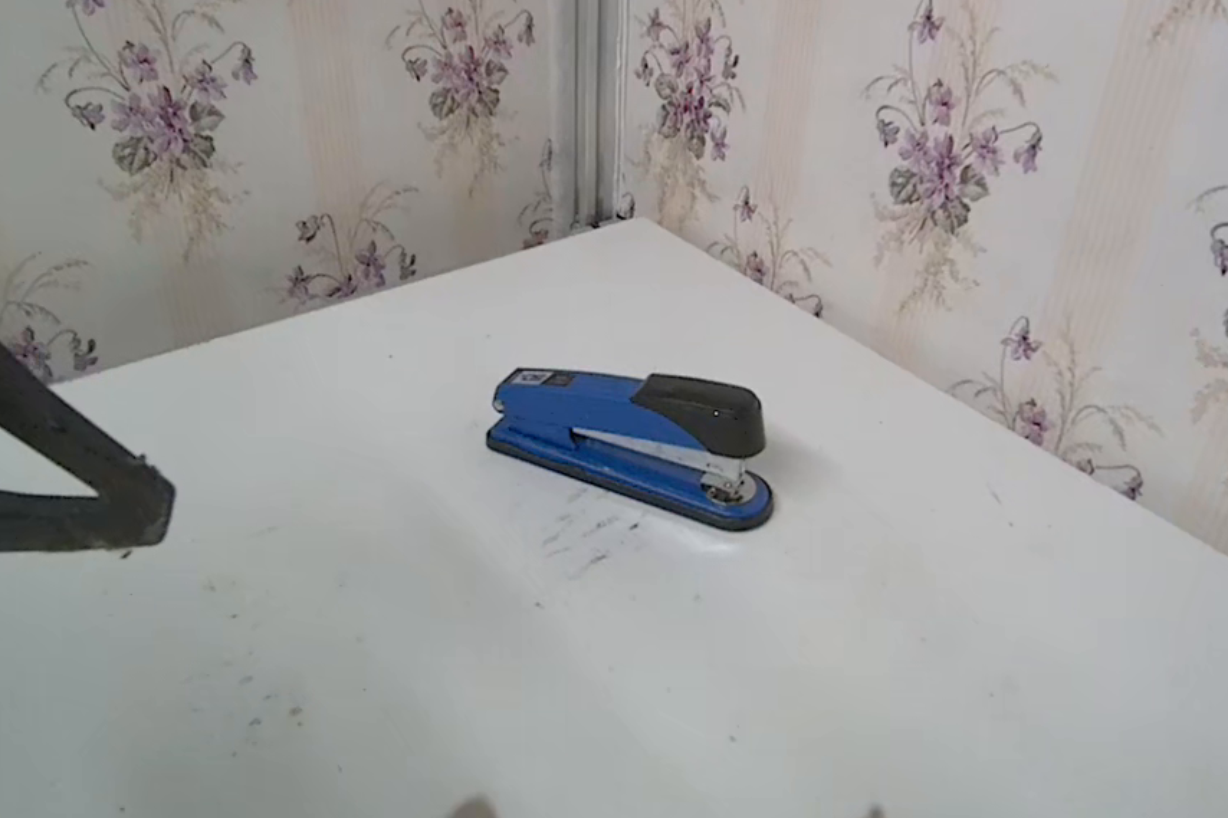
Question: Set the gripper width for the blue stapler: how wide is it in centimetres? Spell it out.
Answer: six centimetres

